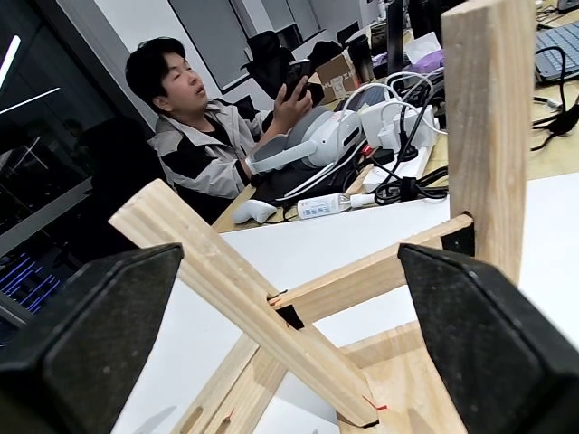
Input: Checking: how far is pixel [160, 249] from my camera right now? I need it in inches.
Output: 3.4 inches
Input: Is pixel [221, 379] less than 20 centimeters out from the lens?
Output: No
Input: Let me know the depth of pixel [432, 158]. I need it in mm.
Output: 491 millimeters
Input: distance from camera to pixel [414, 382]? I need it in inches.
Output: 8.1 inches
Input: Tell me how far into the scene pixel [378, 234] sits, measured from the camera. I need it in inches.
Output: 15.2 inches
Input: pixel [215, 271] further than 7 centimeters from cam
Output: Yes
